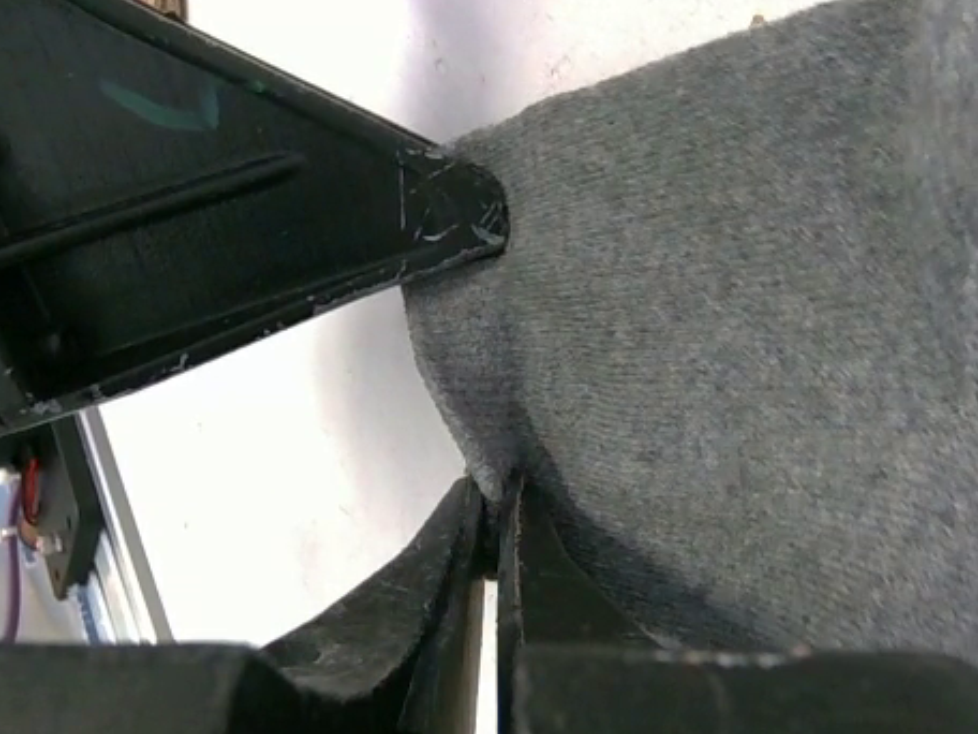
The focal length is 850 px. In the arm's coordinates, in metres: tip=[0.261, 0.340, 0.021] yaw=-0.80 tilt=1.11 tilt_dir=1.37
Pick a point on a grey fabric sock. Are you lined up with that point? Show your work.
Grey fabric sock: pixel (826, 335)
Spot straight below the gripper: (503, 498)
Error right in the image ≈ 0.060 m
Error up in the image ≈ 0.028 m
Image right, in the arm's axes = (cos(yaw), sin(yaw)) = (cos(-0.80), sin(-0.80)) = (0.697, -0.717)
Image up, in the arm's axes = (-sin(yaw), cos(yaw)) = (0.717, 0.697)
Move = error right × image right + error up × image up = 0.060 × (0.697, -0.717) + 0.028 × (0.717, 0.697) = (0.062, -0.024) m
Goal = tip + move = (0.261, 0.340) + (0.062, -0.024) = (0.323, 0.316) m
Distance to move = √(0.062² + (-0.024)²) = 0.066 m
Lined up (within 0.02 m)? 0.066 ≥ 0.02, so no
